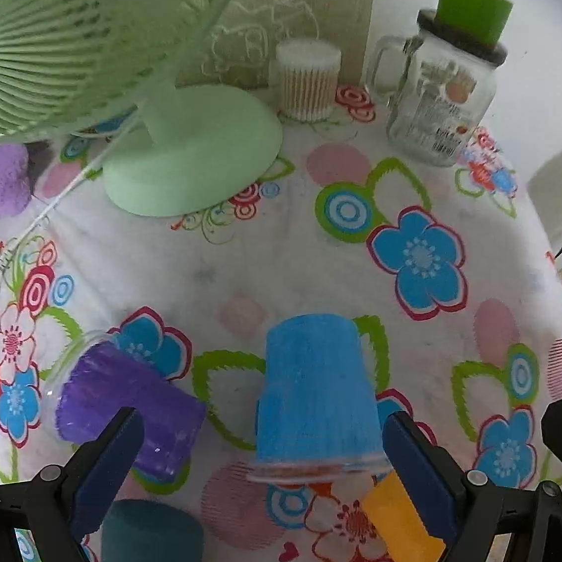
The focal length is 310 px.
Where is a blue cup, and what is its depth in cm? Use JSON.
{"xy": [317, 427], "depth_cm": 12.5}
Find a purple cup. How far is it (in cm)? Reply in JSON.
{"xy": [97, 379], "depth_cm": 13.9}
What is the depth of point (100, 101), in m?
0.103
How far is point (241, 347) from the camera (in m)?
0.201
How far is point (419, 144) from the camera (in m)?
0.209
